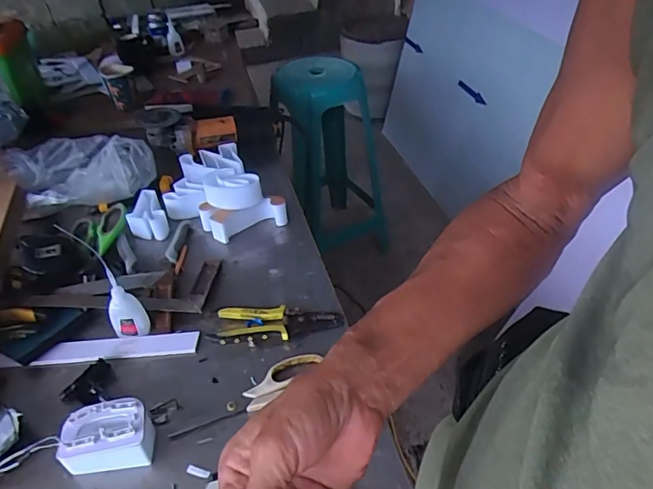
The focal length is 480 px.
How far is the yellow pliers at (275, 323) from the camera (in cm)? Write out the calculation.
Edge pixels: (207, 331), (343, 325)
Real span across the line of sight ≈ 17.8 cm
Span in the image = sqrt((343 - 207)^2 + (331 - 325)^2) = 136 px
Distance from the camera = focal length * real span / span in the image = 480 * 17.8 / 136 = 62.8 cm
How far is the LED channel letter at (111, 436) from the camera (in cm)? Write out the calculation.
Edge pixels: (59, 436), (155, 436)
Real span across the line of sight ≈ 10.1 cm
Span in the image = 155 - 59 = 96 px
Distance from the camera = focal length * real span / span in the image = 480 * 10.1 / 96 = 50.5 cm
